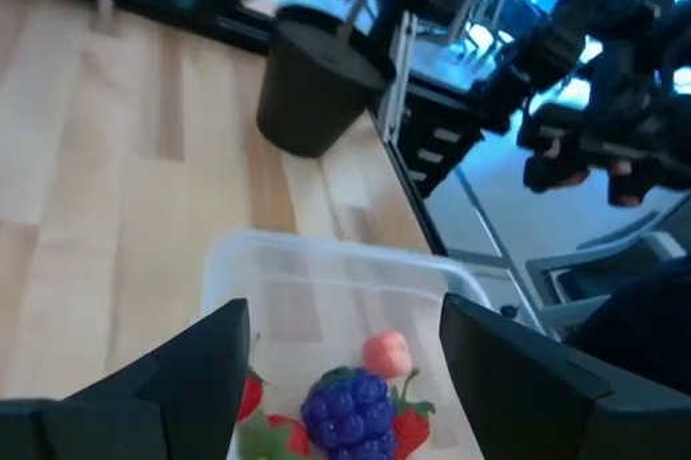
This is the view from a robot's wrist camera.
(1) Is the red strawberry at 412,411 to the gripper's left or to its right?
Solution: right
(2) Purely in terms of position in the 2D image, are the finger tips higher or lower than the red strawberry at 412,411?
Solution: higher
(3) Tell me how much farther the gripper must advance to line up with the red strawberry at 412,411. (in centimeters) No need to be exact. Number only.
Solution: 10
